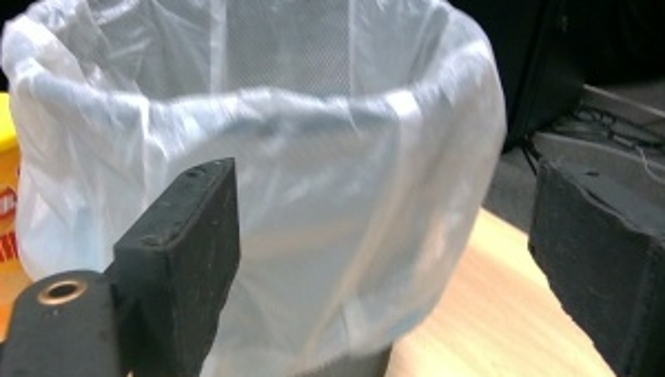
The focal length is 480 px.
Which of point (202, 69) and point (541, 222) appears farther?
point (202, 69)

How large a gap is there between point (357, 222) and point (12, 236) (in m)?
0.222

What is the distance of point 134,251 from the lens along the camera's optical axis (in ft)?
0.222

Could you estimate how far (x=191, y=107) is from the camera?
15.6 centimetres

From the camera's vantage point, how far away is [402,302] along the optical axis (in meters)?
0.254

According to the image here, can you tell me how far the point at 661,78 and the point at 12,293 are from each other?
243.8 cm

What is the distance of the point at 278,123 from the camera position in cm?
15.8

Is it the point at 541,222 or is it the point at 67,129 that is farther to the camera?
the point at 67,129

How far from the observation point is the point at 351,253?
197 millimetres

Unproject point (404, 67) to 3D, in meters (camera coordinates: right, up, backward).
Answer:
(0.049, 0.082, -0.323)

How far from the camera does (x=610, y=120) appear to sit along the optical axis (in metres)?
2.190

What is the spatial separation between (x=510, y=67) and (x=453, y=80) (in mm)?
1660

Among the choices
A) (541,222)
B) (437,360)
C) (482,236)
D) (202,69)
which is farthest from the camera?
(482,236)

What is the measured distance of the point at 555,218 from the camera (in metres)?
0.090

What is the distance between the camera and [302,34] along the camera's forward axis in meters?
0.362

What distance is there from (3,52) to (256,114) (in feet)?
0.410

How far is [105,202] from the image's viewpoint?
18.7 centimetres

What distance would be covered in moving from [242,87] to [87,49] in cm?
12.1

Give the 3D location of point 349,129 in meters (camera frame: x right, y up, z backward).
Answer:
(0.006, 0.020, -0.164)

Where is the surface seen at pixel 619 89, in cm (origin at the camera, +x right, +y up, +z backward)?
(133.6, 45.9, -217.7)

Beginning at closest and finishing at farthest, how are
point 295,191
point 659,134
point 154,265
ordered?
point 154,265
point 295,191
point 659,134

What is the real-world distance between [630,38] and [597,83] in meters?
0.277

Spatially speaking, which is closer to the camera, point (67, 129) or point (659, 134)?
point (67, 129)
